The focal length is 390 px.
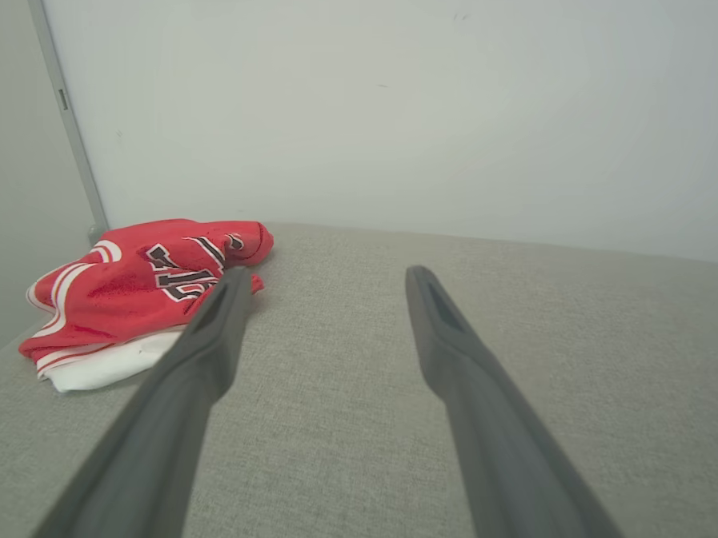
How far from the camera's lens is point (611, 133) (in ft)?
1.840

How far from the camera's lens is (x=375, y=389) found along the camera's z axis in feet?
0.870

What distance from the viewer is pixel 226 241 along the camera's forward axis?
13.07 inches

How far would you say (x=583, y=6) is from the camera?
493 millimetres

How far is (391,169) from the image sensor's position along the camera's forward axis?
0.651 meters

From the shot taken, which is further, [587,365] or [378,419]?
[587,365]

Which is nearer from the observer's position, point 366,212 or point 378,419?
point 378,419

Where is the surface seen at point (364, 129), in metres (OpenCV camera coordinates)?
(0.008, -0.229, 0.626)

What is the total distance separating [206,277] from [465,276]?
243 millimetres

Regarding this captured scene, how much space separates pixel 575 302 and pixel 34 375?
45.2 cm

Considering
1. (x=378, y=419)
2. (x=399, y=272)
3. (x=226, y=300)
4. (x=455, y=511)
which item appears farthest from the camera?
(x=399, y=272)

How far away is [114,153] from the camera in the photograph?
74.3 centimetres

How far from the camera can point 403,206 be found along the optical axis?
2.226 ft

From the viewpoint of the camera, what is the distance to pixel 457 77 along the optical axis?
563mm

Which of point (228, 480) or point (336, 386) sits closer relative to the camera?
point (228, 480)

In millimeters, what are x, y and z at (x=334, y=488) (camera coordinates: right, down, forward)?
(-13, 118, 213)

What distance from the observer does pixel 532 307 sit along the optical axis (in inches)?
13.57

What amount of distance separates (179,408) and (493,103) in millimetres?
616

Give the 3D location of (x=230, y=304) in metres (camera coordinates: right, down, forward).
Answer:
(-0.029, 0.008, 0.087)

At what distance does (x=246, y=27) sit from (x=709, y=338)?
2.243 feet

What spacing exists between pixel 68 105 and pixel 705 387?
97.9 cm

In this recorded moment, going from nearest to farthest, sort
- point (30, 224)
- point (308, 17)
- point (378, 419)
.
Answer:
point (378, 419), point (308, 17), point (30, 224)

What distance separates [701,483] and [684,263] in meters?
0.300
